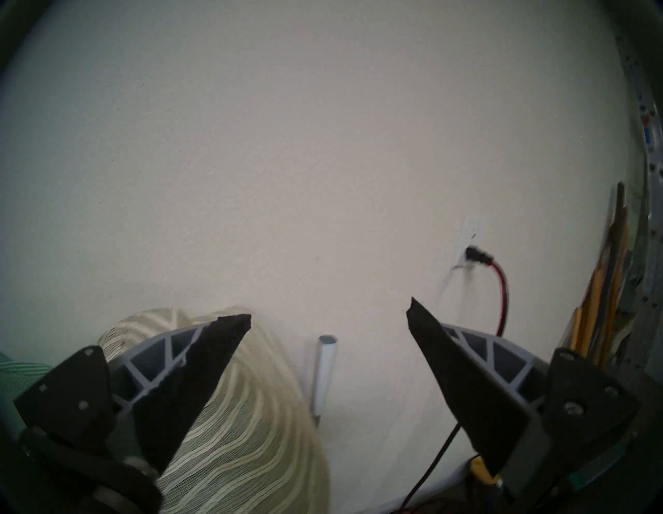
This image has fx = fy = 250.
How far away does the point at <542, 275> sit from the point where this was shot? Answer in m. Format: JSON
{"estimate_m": 0.630}
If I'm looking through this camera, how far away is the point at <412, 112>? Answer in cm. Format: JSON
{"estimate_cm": 39.2}
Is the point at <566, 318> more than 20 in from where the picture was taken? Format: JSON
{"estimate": true}
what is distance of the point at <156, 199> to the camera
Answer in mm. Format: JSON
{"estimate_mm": 309}
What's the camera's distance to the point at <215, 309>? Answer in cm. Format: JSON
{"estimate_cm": 37.0}
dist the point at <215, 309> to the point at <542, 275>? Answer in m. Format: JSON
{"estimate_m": 0.815}
